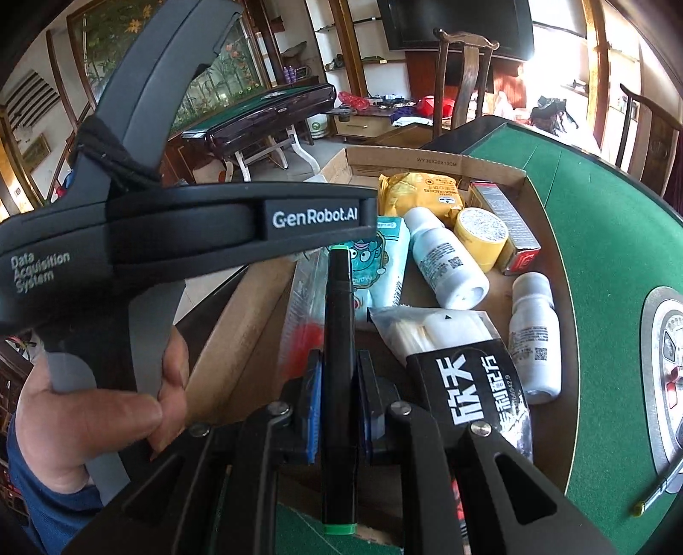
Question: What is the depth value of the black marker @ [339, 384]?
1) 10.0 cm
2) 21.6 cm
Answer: 1)

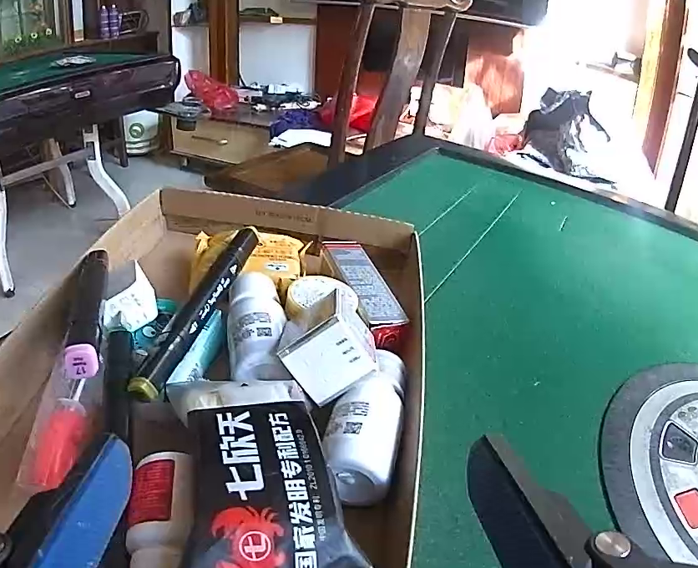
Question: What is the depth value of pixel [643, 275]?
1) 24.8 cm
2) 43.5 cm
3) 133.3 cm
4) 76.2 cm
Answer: 2)

